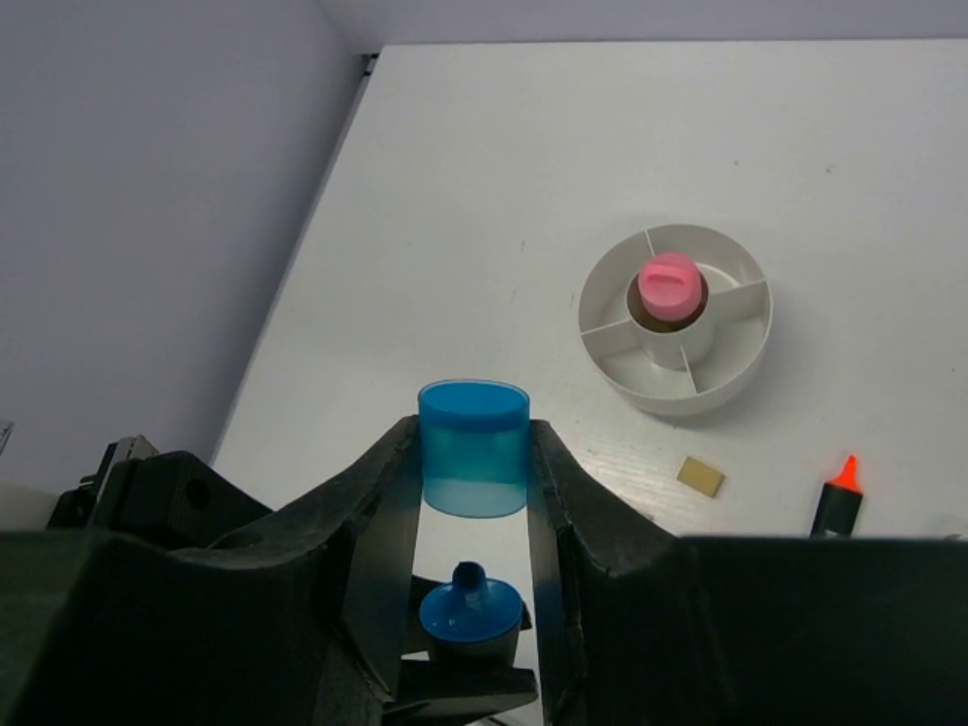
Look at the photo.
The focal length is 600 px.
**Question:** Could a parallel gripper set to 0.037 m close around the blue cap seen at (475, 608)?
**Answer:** yes

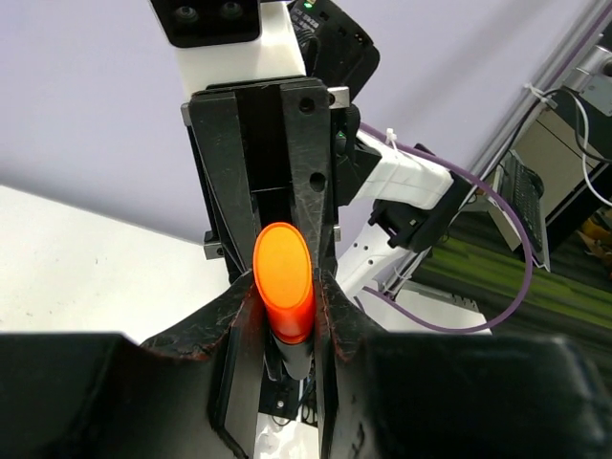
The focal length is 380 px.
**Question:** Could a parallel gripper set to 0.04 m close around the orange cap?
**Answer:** yes

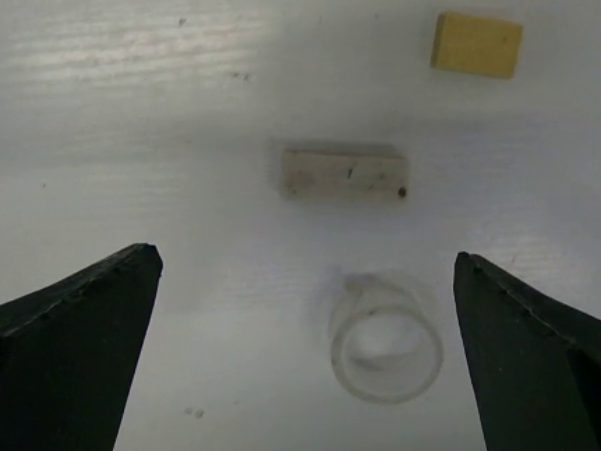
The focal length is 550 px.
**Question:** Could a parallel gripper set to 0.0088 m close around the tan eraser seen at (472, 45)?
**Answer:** no

